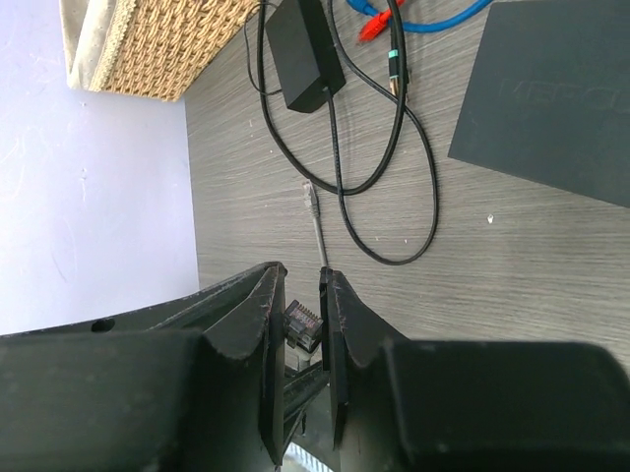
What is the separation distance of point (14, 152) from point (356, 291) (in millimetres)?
608

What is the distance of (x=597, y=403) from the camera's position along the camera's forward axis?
3.0cm

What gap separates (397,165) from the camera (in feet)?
1.121

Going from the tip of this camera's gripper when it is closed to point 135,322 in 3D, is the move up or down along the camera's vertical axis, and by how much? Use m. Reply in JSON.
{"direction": "down", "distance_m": 0.020}

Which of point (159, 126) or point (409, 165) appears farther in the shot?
point (159, 126)

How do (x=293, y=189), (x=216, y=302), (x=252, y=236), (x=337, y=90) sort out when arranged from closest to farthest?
(x=216, y=302) < (x=337, y=90) < (x=293, y=189) < (x=252, y=236)

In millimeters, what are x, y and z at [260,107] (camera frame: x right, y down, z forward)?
(-75, -170, 511)

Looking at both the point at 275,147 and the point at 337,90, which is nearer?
the point at 337,90

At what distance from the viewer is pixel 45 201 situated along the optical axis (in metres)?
0.645

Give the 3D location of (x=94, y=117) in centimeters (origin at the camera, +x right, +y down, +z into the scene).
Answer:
(-39.9, -21.2, 68.6)

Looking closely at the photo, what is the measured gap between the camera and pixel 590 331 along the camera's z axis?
9.26 inches

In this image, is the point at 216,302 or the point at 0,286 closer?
the point at 216,302

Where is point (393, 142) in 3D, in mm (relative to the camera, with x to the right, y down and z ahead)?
(66, -81, 332)

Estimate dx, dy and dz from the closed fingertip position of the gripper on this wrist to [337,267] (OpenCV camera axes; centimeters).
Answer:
(2.5, 1.7, 26.7)

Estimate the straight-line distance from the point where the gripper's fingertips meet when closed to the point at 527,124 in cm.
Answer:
17.6

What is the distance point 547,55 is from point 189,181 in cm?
69.8

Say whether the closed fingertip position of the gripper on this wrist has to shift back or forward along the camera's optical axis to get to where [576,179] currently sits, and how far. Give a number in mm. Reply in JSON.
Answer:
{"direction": "forward", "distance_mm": 64}

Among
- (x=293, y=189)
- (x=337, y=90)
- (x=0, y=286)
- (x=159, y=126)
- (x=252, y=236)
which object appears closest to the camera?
(x=337, y=90)

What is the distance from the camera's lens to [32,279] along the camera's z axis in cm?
63.7

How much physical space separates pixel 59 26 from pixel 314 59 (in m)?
0.560

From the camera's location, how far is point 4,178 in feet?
2.007

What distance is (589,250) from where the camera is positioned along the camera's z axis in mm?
232

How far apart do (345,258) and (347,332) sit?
1.051 feet

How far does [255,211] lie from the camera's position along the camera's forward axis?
0.544 m

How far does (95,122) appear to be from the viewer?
2.253 feet

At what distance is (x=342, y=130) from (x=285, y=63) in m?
0.090

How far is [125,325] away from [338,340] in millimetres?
119
